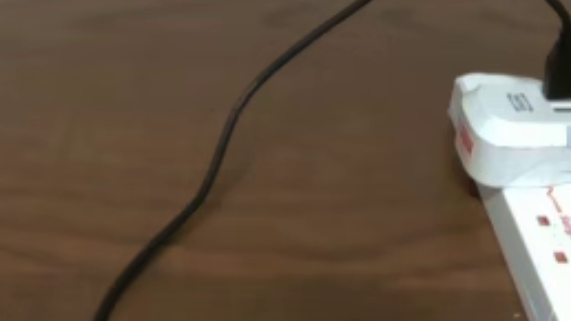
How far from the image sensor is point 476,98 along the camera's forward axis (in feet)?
1.168

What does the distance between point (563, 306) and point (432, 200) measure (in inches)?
3.58

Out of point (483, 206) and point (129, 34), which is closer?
point (483, 206)

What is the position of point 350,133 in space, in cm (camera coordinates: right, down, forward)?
(3.7, -1.6, 41.4)

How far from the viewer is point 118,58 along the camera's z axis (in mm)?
472

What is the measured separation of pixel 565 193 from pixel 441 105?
111mm

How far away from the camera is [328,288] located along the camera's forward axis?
0.325m

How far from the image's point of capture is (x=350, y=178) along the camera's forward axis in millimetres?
384

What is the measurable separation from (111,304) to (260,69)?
0.205 meters

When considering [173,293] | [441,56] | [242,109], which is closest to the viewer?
[173,293]

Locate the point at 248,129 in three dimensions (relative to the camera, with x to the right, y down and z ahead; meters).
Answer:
(-0.021, -0.019, 0.415)

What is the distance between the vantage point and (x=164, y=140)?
1.323ft

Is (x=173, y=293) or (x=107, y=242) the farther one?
(x=107, y=242)

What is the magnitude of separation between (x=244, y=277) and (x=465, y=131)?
0.425 feet

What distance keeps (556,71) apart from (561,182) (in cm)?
5.3

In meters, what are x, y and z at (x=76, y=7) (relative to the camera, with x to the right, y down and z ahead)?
(-0.159, -0.116, 0.530)

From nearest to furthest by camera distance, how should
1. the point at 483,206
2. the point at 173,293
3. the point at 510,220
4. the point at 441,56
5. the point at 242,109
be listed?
the point at 173,293 → the point at 510,220 → the point at 483,206 → the point at 242,109 → the point at 441,56

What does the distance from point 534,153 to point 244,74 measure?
0.634ft

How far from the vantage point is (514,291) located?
327 mm

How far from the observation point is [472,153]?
0.352 metres

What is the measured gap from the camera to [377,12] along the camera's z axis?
535 mm

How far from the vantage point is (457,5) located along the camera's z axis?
0.549 meters

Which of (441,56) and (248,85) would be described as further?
(441,56)
